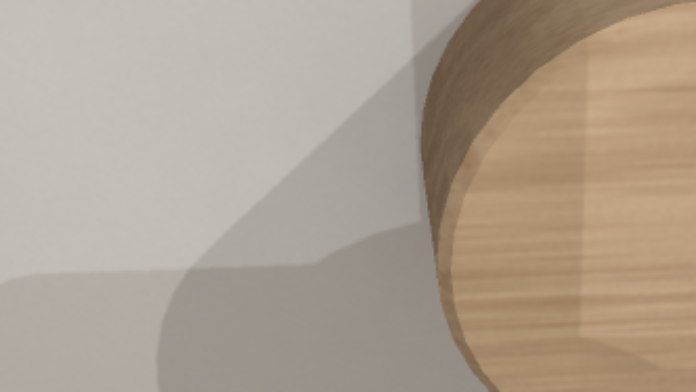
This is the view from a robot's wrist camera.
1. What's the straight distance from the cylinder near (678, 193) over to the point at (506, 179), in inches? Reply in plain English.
approx 0.6 inches
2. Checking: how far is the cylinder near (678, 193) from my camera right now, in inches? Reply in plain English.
It's 3.6 inches away.
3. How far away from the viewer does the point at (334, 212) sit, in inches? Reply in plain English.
It's about 4.8 inches away.
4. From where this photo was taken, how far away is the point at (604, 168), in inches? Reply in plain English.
The depth is 3.6 inches.
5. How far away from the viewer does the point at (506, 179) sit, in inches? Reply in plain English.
Roughly 3.6 inches from the viewpoint.
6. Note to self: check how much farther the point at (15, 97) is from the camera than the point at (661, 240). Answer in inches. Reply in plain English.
It's 0.9 inches deeper.
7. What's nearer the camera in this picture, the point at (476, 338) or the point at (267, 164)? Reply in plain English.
The point at (476, 338) is nearer.
